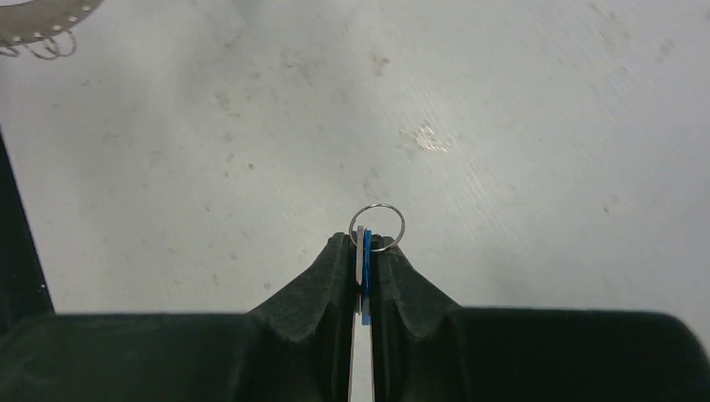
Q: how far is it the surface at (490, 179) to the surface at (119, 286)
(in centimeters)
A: About 31.2 cm.
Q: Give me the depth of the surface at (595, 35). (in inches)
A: About 10.5 in.
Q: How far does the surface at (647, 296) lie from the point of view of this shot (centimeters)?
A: About 24.1 cm.
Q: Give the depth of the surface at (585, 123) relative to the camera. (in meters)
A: About 0.262 m.
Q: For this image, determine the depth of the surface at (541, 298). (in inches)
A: About 10.2 in.
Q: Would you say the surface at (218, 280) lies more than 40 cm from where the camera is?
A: Nope.
